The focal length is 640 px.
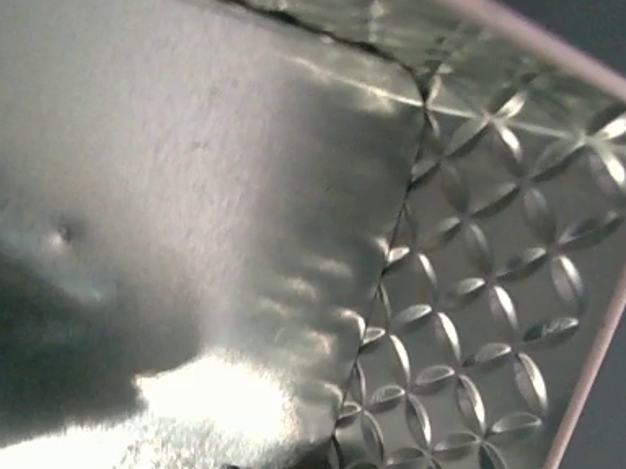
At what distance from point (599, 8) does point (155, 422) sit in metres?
0.135

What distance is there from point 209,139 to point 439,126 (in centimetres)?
4.7

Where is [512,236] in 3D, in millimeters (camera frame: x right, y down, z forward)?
(33, 1, 108)

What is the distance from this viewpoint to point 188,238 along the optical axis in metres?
0.101

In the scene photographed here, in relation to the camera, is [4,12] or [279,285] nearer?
[4,12]

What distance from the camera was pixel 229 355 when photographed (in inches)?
4.52

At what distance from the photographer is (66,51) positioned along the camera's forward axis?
0.081 meters

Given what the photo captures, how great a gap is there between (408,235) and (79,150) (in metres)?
0.067

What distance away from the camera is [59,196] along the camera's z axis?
0.280 feet

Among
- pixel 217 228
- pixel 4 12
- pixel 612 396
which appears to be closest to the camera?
pixel 4 12

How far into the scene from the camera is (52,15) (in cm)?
7.9

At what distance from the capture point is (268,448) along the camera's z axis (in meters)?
0.130

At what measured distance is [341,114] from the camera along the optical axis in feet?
0.376

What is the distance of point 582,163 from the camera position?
0.098 metres

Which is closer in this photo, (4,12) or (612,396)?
(4,12)

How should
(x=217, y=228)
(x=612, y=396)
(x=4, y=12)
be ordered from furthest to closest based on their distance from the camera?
1. (x=612, y=396)
2. (x=217, y=228)
3. (x=4, y=12)

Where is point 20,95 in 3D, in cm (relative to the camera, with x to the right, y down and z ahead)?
(-3.7, -1.7, 7.8)

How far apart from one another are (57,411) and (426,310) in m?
0.068

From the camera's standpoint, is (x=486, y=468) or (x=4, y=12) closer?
(x=4, y=12)

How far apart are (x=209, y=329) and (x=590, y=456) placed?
21.2 centimetres

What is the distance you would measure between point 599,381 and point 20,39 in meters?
0.229

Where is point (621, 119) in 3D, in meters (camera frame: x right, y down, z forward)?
(0.042, -0.016, 0.092)

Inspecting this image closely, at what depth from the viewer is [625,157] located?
93mm
